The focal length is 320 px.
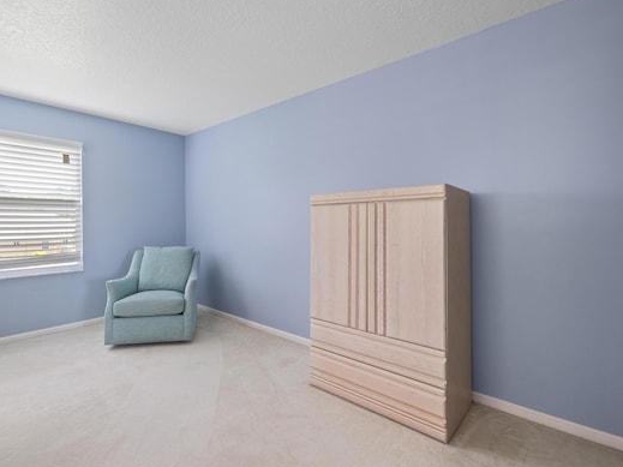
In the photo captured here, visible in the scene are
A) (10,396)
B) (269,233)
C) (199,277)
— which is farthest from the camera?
(199,277)

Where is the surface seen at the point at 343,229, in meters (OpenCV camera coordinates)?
(0.22, -0.03, 2.28)

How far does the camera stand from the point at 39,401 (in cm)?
203

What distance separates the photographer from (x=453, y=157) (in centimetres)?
237

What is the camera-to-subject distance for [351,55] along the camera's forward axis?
250 cm

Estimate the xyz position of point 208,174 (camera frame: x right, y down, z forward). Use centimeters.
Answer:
(-142, -80, 421)

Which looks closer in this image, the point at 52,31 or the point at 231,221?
the point at 52,31

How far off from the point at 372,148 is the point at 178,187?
299 centimetres

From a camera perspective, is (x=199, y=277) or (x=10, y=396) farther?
(x=199, y=277)

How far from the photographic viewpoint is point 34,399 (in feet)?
6.76

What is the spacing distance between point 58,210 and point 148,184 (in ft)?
3.53

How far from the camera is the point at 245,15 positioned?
195 centimetres

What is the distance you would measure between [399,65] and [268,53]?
1057 mm

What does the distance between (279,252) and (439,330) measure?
6.34 ft

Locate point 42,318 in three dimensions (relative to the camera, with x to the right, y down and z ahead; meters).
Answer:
(-2.93, 0.93, 3.22)

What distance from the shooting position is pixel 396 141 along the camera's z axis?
8.63 ft

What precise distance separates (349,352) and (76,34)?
289 centimetres

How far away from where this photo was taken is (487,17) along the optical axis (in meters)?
2.11

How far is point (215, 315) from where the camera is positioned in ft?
13.6

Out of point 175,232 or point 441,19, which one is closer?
point 441,19

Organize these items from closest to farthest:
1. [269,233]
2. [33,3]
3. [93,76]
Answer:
1. [33,3]
2. [93,76]
3. [269,233]

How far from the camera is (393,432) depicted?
1917 mm

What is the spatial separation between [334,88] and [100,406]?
3146 mm
